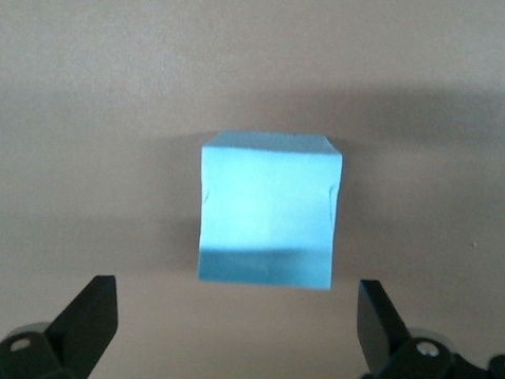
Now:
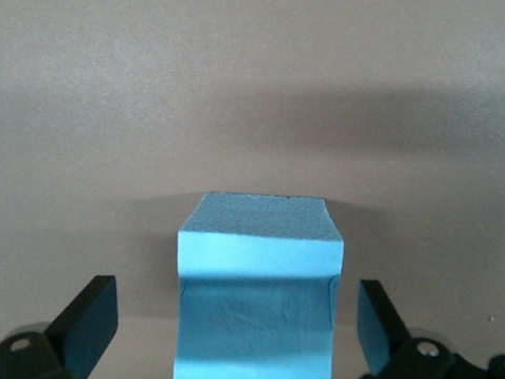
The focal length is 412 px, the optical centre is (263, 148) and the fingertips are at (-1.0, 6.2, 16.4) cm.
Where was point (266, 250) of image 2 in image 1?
[276, 163]
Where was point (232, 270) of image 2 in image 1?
[247, 180]
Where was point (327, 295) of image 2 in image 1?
[328, 202]
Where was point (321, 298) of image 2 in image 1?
[322, 204]
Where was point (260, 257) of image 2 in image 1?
[272, 169]
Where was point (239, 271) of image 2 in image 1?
[253, 181]
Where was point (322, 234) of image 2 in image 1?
[324, 151]
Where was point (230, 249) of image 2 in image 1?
[245, 162]
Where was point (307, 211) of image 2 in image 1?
[311, 141]
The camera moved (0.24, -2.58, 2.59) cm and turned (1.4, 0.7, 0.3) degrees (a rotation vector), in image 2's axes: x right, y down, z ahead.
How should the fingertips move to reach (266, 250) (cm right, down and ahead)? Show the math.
Match in image 1: (276, 163)
Lens distortion: small
With the camera's turn undone = (276, 163) rotated by (-1.4, -0.7, -0.3) degrees = (271, 173)
Disparity in y = 173 - 250 = -77 px
Pixels from centre = 173 - 148 = 25 px
Depth = (focal length * move down - pixels from centre * move ahead) / disparity = (412 * (-2.58) - 25 * 2.59) / (-77) = (-1062.96 - 64.75) / (-77) = -1127.71 / (-77) = 14.6 cm
Right of the camera = (x - centre x) * depth / focal length = (266 - 263) * 14.6 / 412 = 0.1 cm
Down from the camera = (y - centre y) * depth / focal length = (250 - 148) * 14.6 / 412 = 3.6 cm
From the fingertips = (right, down, depth) - fingertips = (0.1, 3.6, 14.6) - (-1.0, 6.2, 16.4) = (1.1, -2.6, -1.8) cm
Between the fingers? no
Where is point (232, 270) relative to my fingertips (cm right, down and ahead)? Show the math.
Match in image 1: (247, 180)
Lens distortion: small
With the camera's turn undone = (247, 180) rotated by (-1.4, -0.7, -0.3) degrees = (242, 190)
Disparity in y = 190 - 270 = -80 px
Pixels from centre = 190 - 148 = 42 px
Depth = (focal length * move down - pixels from centre * move ahead) / disparity = (412 * (-2.58) - 42 * 2.59) / (-80) = (-1062.96 - 108.78) / (-80) = -1171.74 / (-80) = 14.6 cm
Right of the camera = (x - centre x) * depth / focal length = (232 - 263) * 14.6 / 412 = -1.1 cm
Down from the camera = (y - centre y) * depth / focal length = (270 - 148) * 14.6 / 412 = 4.3 cm
From the fingertips = (right, down, depth) - fingertips = (-1.1, 4.3, 14.6) - (-1.0, 6.2, 16.4) = (-0.1, -1.9, -1.8) cm
Between the fingers? no
